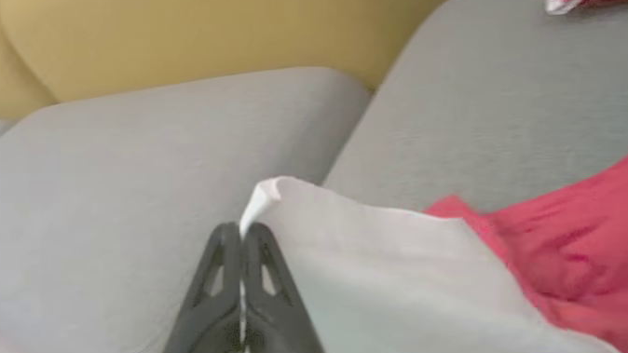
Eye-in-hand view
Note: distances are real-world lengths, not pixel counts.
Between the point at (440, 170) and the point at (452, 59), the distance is 184 millimeters.
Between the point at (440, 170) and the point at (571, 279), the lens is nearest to the point at (571, 279).
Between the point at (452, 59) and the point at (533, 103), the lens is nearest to the point at (533, 103).
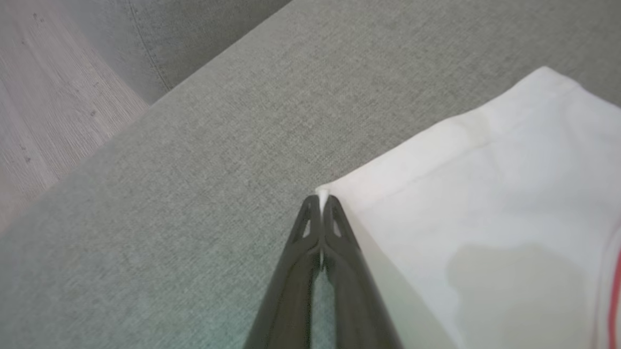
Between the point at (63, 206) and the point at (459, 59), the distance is 208 millimeters.
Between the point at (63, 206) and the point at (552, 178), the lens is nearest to the point at (552, 178).
